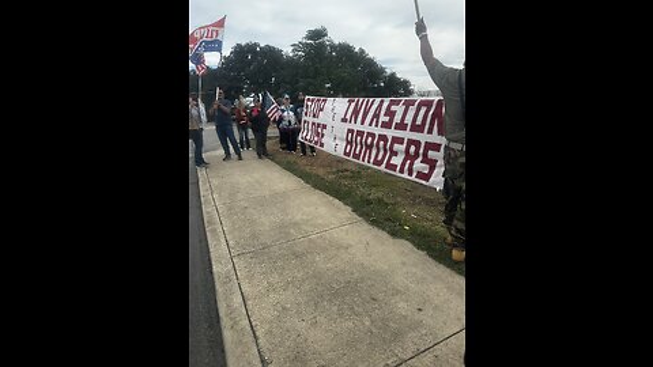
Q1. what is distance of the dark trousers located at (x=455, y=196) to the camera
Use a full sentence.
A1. The z-distance from the camera to the dark trousers located at (x=455, y=196) is 12.7 feet.

